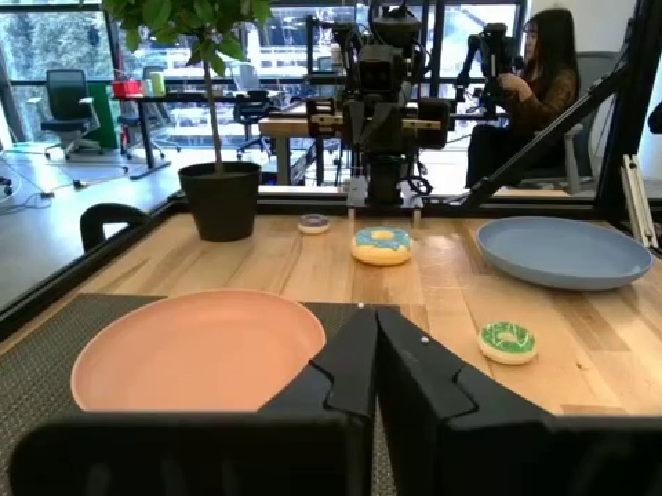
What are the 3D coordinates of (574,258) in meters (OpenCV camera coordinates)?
(0.315, 0.013, 0.572)

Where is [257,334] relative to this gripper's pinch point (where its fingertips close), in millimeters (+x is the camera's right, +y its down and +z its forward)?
(-80, 59, 303)

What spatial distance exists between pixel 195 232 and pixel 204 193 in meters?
0.093

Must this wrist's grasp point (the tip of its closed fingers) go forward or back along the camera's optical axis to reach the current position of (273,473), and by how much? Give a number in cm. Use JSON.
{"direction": "back", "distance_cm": 7.4}

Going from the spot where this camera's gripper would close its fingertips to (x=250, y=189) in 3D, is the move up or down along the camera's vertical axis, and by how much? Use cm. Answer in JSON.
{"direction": "up", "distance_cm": 10.3}

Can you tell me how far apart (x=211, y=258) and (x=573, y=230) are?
19.77 inches

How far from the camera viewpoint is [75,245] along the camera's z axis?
2.848 metres

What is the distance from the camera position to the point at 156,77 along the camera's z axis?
13.583 ft

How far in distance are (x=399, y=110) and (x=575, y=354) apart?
33.9 cm

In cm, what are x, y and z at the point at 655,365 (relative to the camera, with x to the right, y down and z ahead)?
(27.7, 10.0, 37.2)

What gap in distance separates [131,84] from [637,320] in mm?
4530

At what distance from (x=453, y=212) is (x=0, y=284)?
2.565 meters

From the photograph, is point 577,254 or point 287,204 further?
point 287,204

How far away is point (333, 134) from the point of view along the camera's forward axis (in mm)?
610

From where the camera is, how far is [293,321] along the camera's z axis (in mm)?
412

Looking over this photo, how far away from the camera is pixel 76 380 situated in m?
0.320

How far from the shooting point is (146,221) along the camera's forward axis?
68.3 centimetres

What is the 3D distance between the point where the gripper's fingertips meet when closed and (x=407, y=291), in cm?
39.9

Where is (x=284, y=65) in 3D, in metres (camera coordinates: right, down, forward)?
(-0.406, -1.598, 3.917)

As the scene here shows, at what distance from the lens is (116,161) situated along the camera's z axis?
15.149ft

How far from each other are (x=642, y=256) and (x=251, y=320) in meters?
0.456

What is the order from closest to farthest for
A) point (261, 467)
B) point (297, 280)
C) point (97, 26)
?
point (261, 467) → point (297, 280) → point (97, 26)

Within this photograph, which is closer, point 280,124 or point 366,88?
point 366,88

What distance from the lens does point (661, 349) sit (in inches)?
15.46

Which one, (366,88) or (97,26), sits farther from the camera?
(97,26)

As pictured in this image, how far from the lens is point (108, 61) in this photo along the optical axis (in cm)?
434.3

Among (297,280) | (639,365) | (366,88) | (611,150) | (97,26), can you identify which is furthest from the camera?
(97,26)
